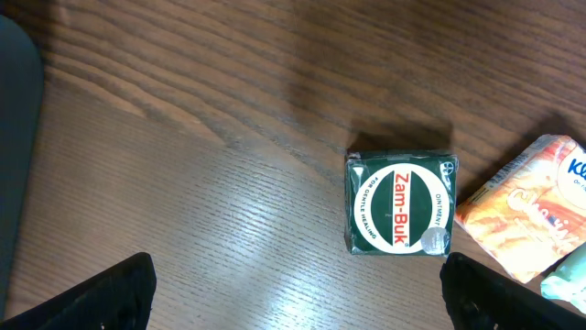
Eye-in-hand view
Horizontally in the frame, is the orange packet to the right or left of the hand?
A: right
B: left
A
Which side of the dark green square Zam-Buk box at (399, 181) is the orange packet on in the image, left or right?
A: right
B: left
A
If the gripper were moved 10 centimetres forward, would its fingertips stop short of the dark green square Zam-Buk box at (399, 181)?
A: No
B: Yes
A
